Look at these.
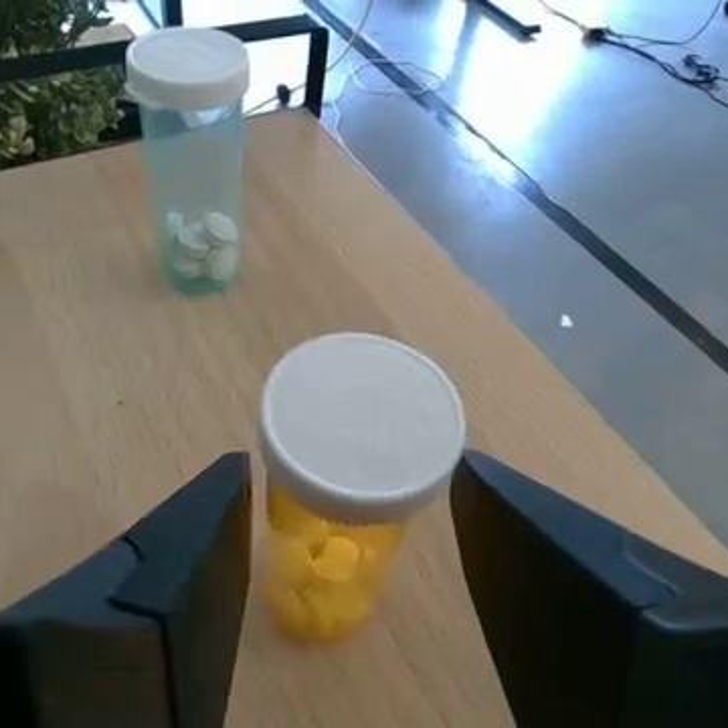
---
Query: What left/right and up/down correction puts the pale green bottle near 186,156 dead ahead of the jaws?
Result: 3.7 centimeters left and 4.8 centimeters up, then it's aligned.
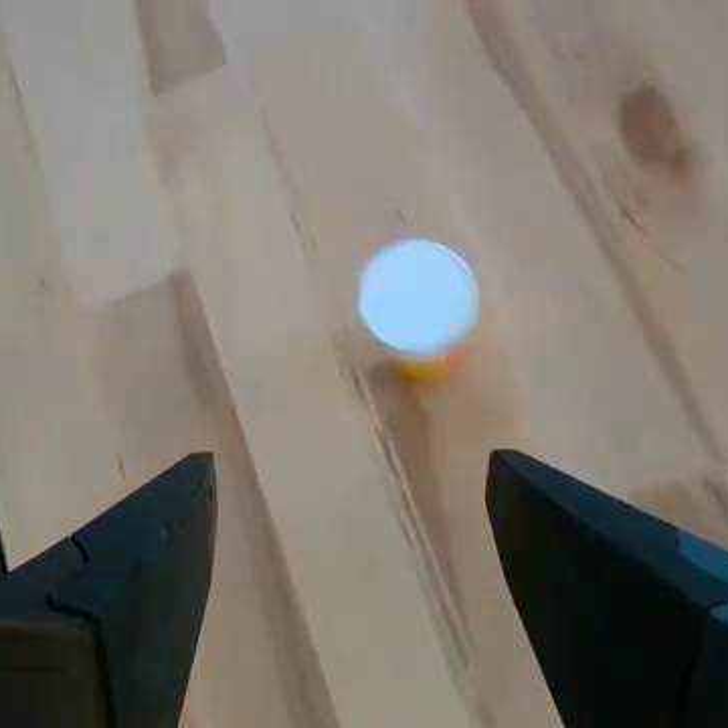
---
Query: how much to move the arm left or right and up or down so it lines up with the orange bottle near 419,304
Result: It needs 1.6 centimeters right and 1.6 centimeters up.
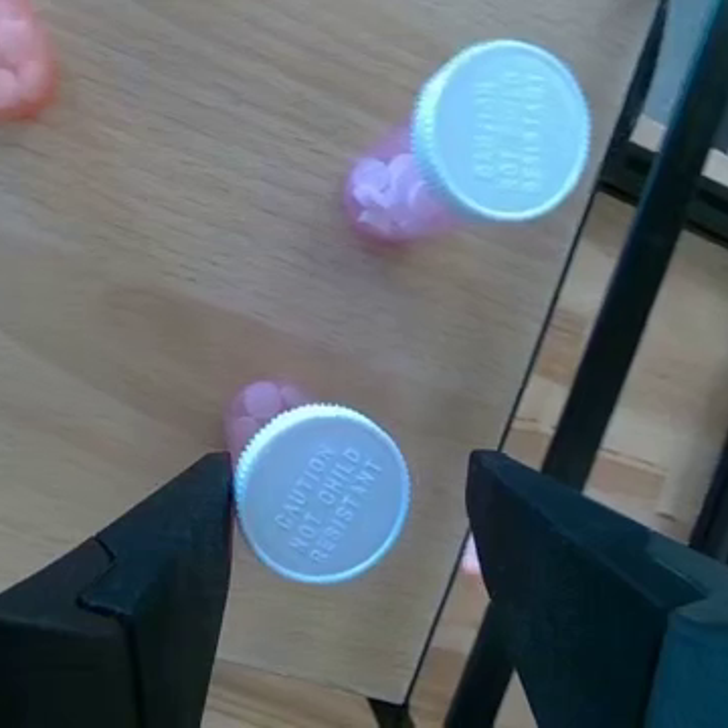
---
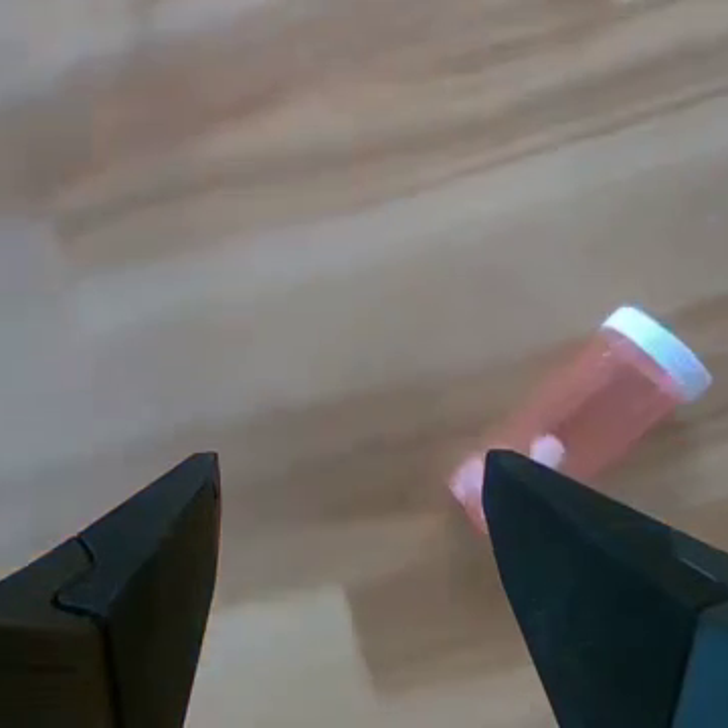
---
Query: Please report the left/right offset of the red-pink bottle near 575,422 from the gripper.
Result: Looks like 6.3 centimeters right.
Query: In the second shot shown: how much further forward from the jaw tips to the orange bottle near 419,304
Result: Around 4.9 centimeters forward.
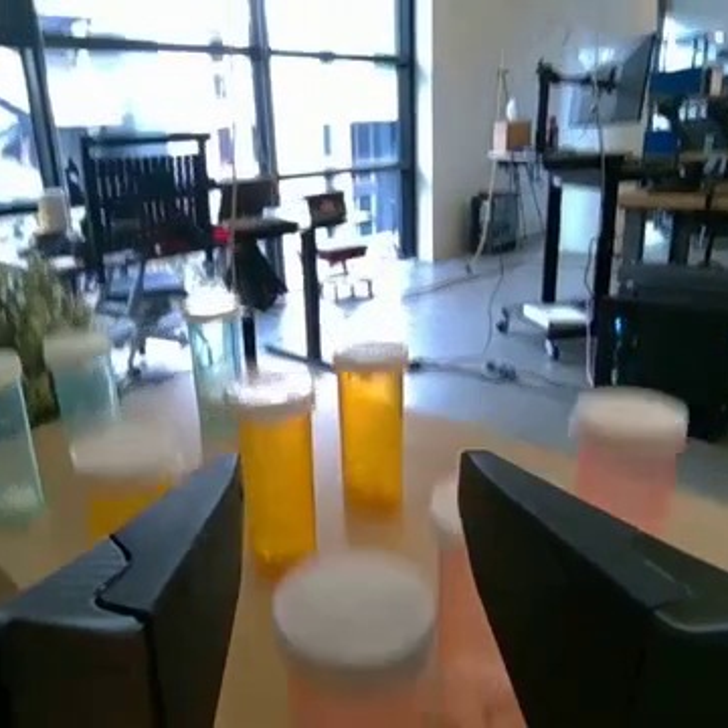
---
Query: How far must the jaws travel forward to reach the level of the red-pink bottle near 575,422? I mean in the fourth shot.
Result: That'd be 6.2 centimeters.
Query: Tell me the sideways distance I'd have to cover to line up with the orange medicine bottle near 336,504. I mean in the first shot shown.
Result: 0.6 centimeters left, approximately.
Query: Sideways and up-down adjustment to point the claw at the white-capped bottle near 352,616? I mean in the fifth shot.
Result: Translate 0.2 centimeters left and 1.8 centimeters down.
